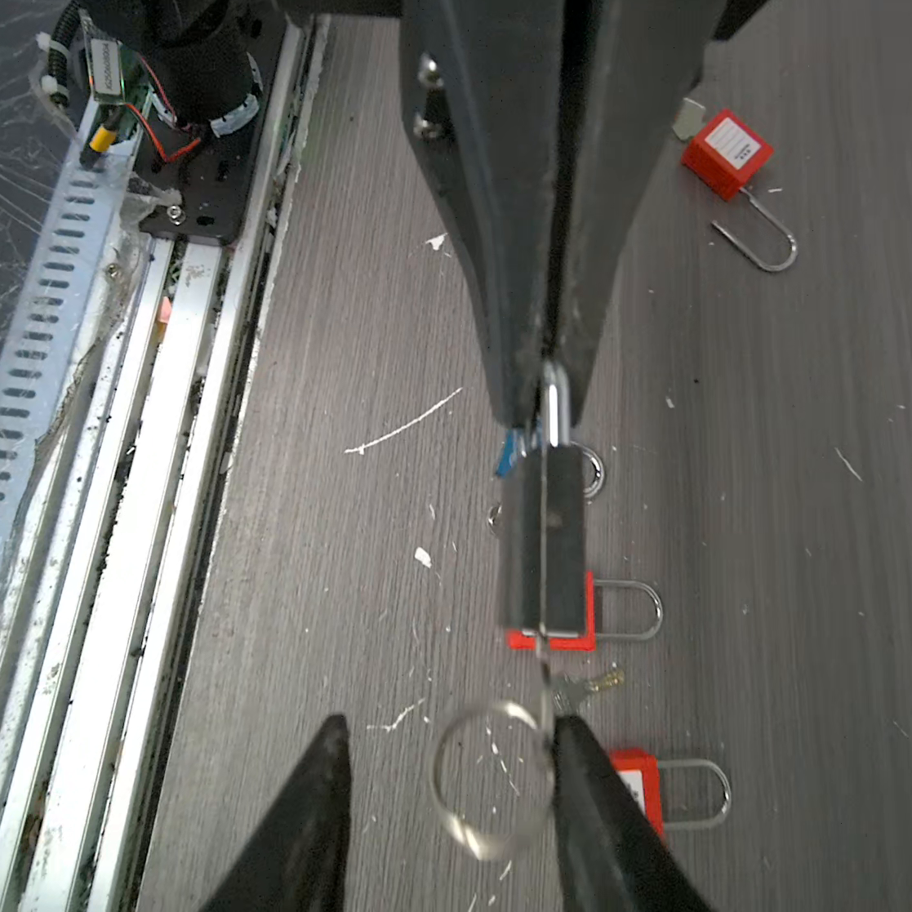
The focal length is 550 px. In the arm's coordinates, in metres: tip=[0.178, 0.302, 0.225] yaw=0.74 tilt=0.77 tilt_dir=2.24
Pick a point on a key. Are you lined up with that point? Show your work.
Key: pixel (570, 689)
Going straight down, the gripper lands at: (423, 652)
Gap right in the image ≈ 0.079 m
Gap up in the image ≈ -0.018 m
Image right, in the arm's axes = (cos(yaw), sin(yaw)) = (cos(0.74), sin(0.74)) = (0.738, 0.674)
Image up, in the arm's axes = (-sin(yaw), cos(yaw)) = (-0.674, 0.738)
Move = gap right * image right + gap up * image up = 0.079 * (0.738, 0.674) + (-0.018) * (-0.674, 0.738) = (0.070, 0.040) m
Target = tip + move = (0.178, 0.302) + (0.070, 0.040) = (0.248, 0.342) m
Length of the move = sqrt(0.070^2 + 0.040^2) = 0.081 m
Lined up (within 0.02 m)? 0.081 >= 0.02, so no
